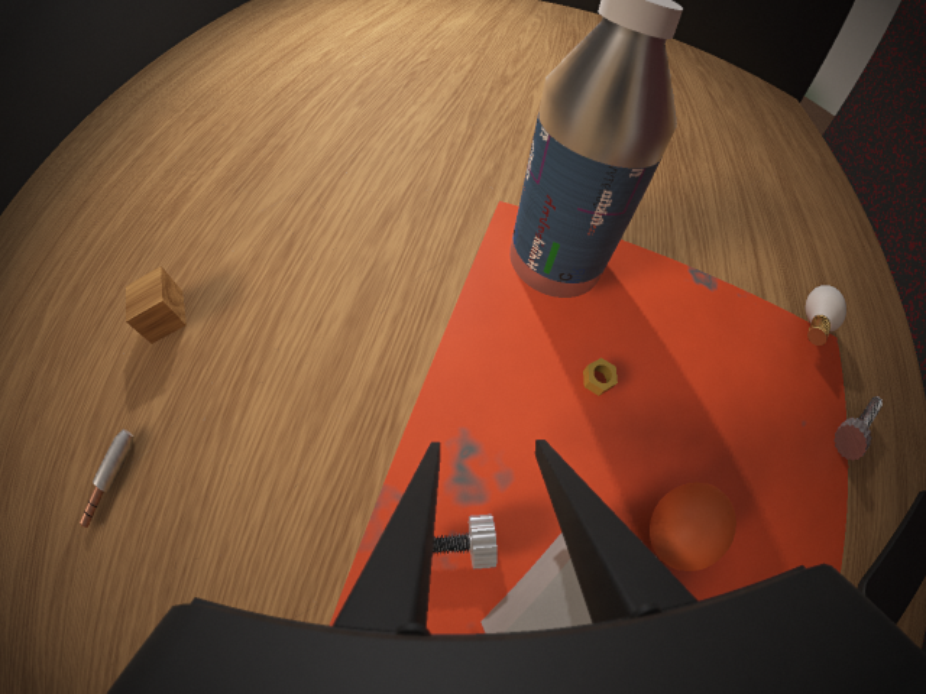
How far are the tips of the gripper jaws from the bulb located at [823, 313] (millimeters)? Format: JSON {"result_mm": 269}
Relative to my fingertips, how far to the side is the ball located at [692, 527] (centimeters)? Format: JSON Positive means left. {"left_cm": -8.6}
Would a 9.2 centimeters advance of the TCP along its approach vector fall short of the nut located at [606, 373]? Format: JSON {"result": false}
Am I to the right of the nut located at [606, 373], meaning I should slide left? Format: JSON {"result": false}
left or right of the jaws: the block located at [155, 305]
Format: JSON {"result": "left"}
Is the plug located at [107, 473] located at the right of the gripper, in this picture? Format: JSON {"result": false}
